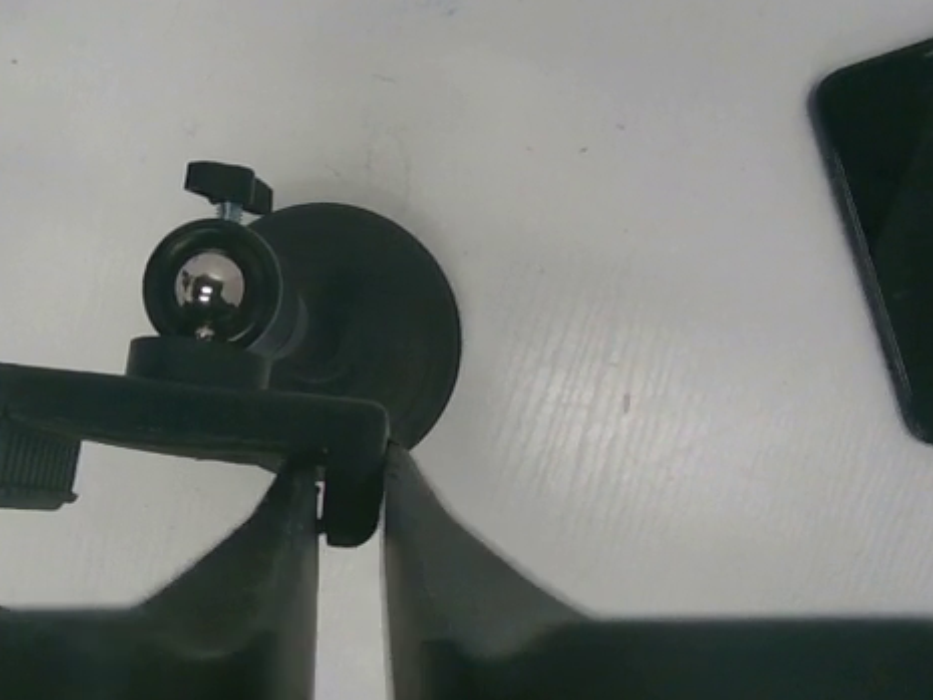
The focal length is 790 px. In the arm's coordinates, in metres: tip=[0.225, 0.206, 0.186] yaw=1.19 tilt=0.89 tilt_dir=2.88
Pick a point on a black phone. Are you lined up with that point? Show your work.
Black phone: pixel (905, 121)
Where the gripper would land if it went straight down: (350, 466)
Error right in the image ≈ 0.182 m
Error up in the image ≈ 0.111 m
Image right, in the arm's axes = (cos(yaw), sin(yaw)) = (cos(1.19), sin(1.19)) = (0.372, 0.928)
Image up, in the arm's axes = (-sin(yaw), cos(yaw)) = (-0.928, 0.372)
Move = error right × image right + error up × image up = 0.182 × (0.372, 0.928) + 0.111 × (-0.928, 0.372) = (-0.035, 0.210) m
Goal = tip + move = (0.225, 0.206) + (-0.035, 0.210) = (0.190, 0.416) m
Length of the move = √((-0.035)² + 0.210²) = 0.213 m
Lined up (within 0.02 m)? 0.213 ≥ 0.02, so no
